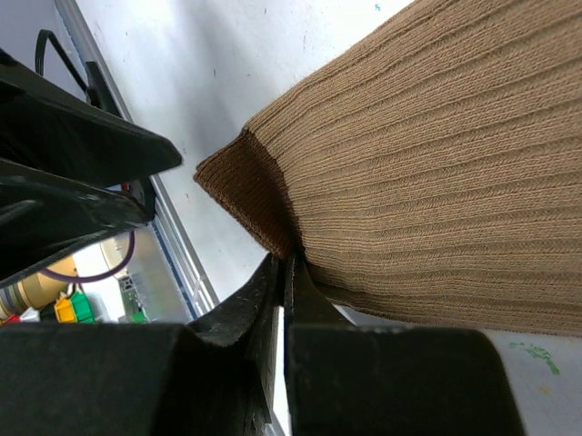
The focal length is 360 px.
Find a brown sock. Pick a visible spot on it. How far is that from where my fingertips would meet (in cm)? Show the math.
Where the fingertips would meet: pixel (285, 260), depth ~ 14.9 cm
Brown sock: pixel (419, 163), depth ~ 8.4 cm
Ahead = object depth - fingertip depth = 8.4 - 14.9 = -6.5 cm
Right of the fingertips ~ 3.4 cm
Down from the fingertips ~ -3.1 cm
Total distance = sqrt(ahead**2 + right**2 + down**2) = sqrt((-6.5)**2 + 3.4**2 + (-3.1)**2) = 8.0 cm
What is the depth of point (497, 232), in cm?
7.4
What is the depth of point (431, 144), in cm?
8.1
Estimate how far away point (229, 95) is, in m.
0.167
